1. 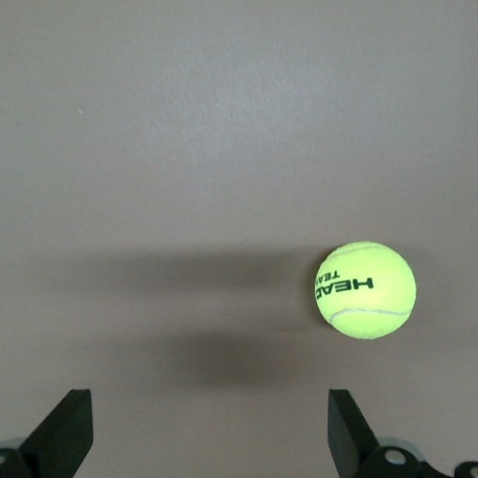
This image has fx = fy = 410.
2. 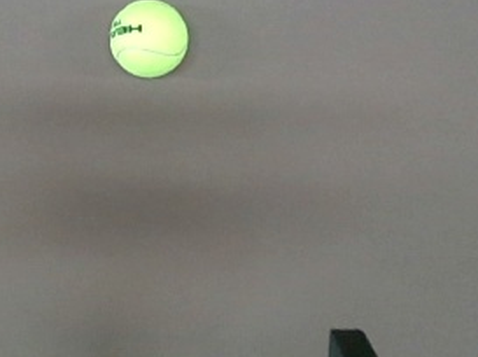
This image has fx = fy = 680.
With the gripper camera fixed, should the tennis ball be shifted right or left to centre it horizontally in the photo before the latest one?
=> Left.
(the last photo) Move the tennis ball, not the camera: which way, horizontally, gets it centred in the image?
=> Right.
